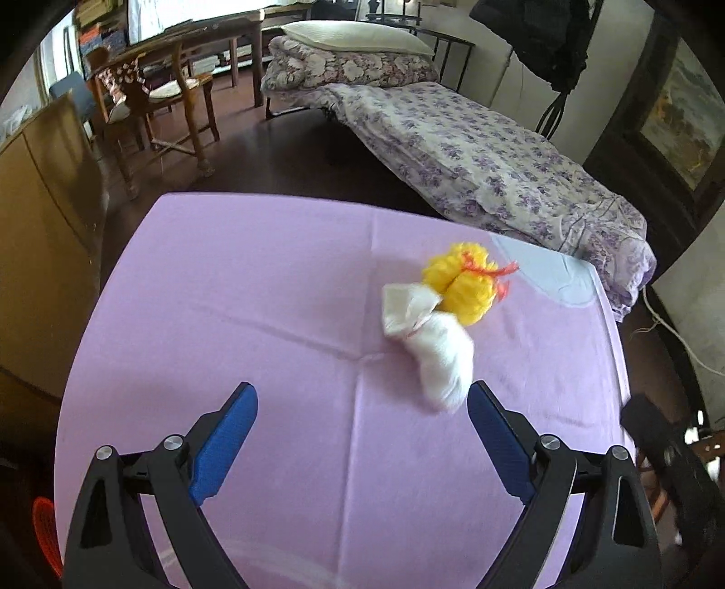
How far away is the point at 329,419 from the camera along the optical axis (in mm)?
141

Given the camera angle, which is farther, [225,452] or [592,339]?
[592,339]

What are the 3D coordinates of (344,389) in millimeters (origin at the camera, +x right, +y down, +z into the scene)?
(-11, 46, 151)

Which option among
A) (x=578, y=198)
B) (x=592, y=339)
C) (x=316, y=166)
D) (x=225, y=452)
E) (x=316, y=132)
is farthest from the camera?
(x=316, y=132)

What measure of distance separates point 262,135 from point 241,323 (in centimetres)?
147.9

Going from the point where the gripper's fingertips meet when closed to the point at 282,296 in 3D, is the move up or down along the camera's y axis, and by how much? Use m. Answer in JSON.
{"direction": "up", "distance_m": 0.042}

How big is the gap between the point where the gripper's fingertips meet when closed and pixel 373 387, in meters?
0.025

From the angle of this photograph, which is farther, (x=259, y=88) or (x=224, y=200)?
(x=259, y=88)

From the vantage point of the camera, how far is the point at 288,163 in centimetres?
107.6

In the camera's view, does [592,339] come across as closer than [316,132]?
Yes

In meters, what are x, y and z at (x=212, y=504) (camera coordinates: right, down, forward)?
(-0.083, 0.108, 0.106)

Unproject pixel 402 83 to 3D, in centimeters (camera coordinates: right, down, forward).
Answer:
(18.7, -107.8, 100.6)

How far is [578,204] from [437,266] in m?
0.787

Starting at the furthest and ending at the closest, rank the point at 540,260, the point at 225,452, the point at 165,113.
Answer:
the point at 165,113 > the point at 540,260 > the point at 225,452

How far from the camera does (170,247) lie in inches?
7.31

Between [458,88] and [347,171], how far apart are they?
1.077 m

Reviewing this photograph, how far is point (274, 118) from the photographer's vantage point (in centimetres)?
131.9

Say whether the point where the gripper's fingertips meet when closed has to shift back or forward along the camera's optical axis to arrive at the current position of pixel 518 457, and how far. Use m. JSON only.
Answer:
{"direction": "back", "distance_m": 0.064}

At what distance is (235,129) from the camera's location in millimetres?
1244

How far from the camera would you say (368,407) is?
14.7 centimetres

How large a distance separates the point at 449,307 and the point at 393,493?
0.365 ft

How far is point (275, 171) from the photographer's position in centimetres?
104.2

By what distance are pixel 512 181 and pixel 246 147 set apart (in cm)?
121.7

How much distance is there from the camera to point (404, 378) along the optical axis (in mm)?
157

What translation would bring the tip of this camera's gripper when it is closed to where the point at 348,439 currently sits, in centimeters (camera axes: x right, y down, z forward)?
(-0.8, 3.6, 0.6)

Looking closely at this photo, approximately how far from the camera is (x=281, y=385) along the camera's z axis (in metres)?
0.147

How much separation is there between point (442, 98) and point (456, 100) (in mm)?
67
